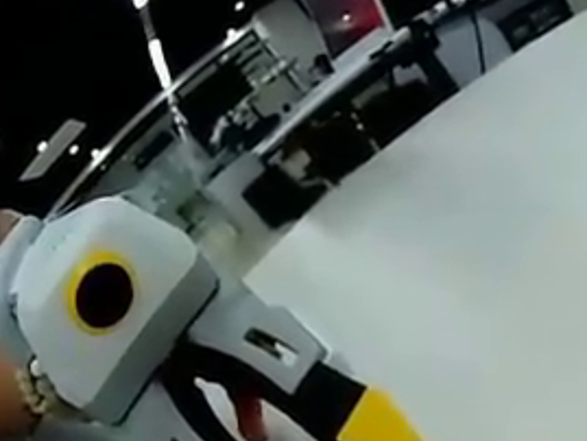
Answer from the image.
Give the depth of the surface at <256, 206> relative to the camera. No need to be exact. 370 cm
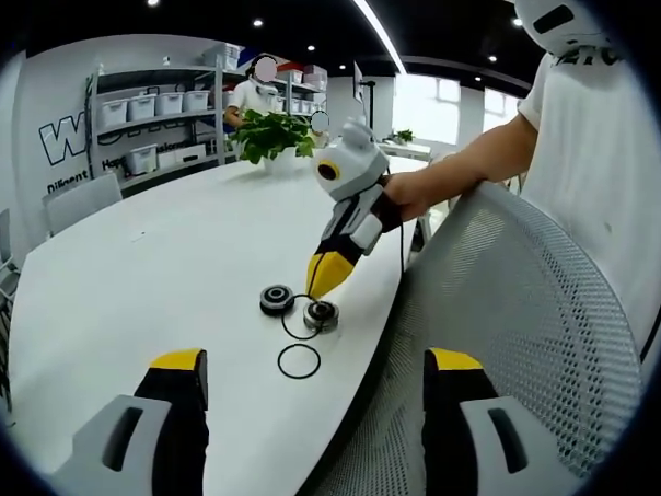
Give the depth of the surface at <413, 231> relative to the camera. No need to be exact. 50 cm
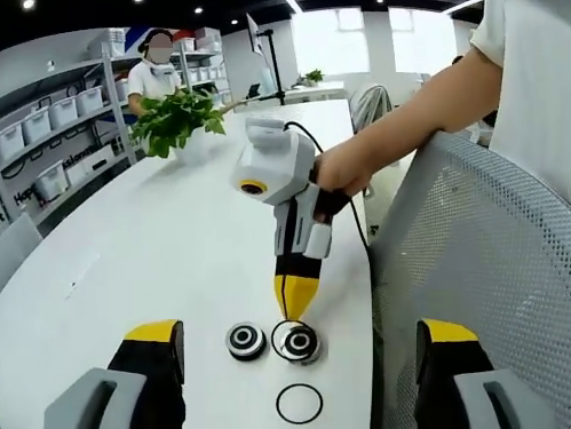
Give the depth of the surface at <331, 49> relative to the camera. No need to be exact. 438 cm
